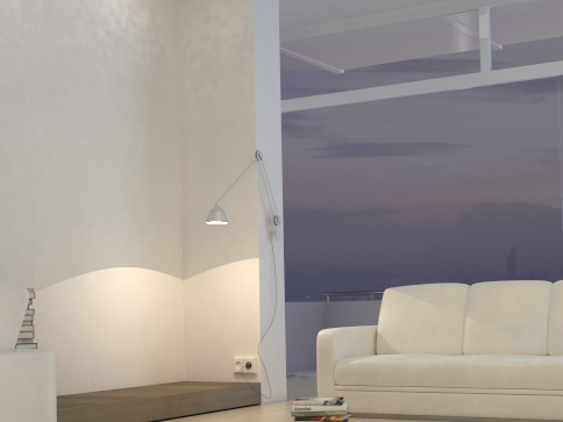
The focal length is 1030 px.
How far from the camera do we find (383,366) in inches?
253

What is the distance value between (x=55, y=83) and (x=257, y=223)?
1.78 m

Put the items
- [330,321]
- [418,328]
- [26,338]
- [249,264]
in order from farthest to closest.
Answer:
[330,321] > [249,264] > [418,328] > [26,338]

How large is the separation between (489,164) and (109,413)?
952cm

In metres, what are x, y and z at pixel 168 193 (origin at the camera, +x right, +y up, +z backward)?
(-0.87, 0.13, -7.97)

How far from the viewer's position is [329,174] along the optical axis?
14.3m

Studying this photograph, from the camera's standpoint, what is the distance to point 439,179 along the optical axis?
14.5 metres

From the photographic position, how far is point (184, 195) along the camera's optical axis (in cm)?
810

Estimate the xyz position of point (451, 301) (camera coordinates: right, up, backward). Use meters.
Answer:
(1.15, -0.61, -6.90)

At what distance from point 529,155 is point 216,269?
26.5ft

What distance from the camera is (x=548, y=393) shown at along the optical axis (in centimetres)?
586

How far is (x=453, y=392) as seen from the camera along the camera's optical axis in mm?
6176

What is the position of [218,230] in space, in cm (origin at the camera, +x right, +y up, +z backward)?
(-48, -15, -790)

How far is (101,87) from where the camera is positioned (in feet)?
24.4

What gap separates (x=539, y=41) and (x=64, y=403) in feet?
36.5

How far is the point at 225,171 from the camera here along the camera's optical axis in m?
7.90

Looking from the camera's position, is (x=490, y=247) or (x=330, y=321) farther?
(x=490, y=247)

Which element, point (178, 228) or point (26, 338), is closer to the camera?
point (26, 338)

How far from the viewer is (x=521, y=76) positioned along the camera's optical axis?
9373 millimetres

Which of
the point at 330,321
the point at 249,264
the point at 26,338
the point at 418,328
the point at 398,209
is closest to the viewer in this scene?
the point at 26,338

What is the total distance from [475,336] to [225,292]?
80.5 inches

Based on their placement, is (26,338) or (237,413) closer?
(26,338)

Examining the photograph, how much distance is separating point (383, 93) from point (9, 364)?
7.10 meters
